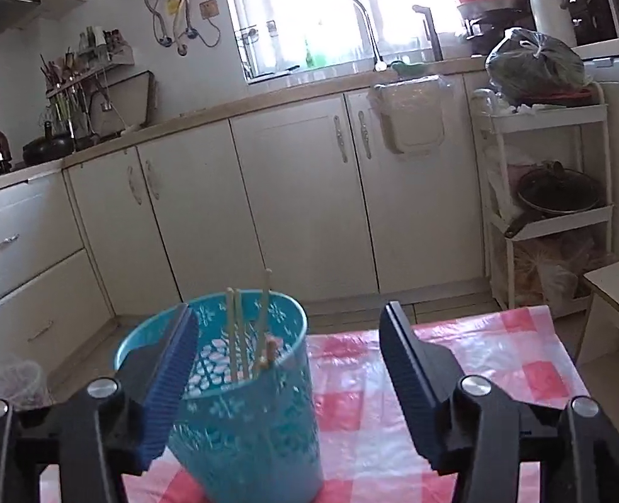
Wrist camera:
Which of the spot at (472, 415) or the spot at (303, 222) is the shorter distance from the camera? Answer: the spot at (472, 415)
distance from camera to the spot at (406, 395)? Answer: roughly 9.1 centimeters
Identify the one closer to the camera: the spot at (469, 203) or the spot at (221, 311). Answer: the spot at (221, 311)
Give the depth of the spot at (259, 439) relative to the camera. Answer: roughly 20.7 centimeters
